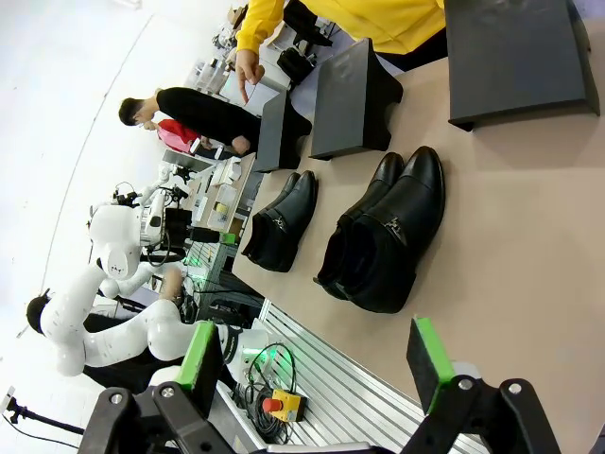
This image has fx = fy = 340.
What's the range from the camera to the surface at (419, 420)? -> About 53.3 centimeters.
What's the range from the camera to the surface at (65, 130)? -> About 365.4 centimeters.
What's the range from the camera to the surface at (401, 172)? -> About 56.3 centimeters.
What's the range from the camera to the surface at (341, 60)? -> About 70.2 centimeters.
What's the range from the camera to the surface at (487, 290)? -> About 37.8 centimeters.
